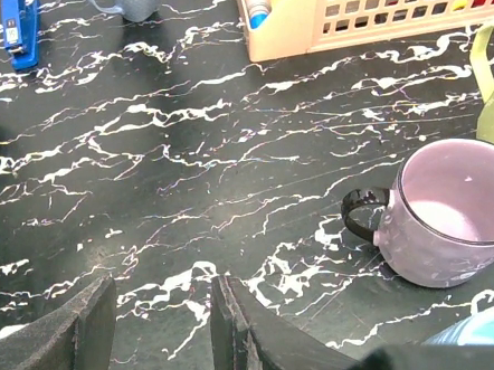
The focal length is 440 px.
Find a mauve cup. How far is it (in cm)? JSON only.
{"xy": [461, 204], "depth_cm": 34.7}
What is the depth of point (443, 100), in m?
0.441
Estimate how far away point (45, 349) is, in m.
0.082
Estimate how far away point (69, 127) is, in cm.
50.1
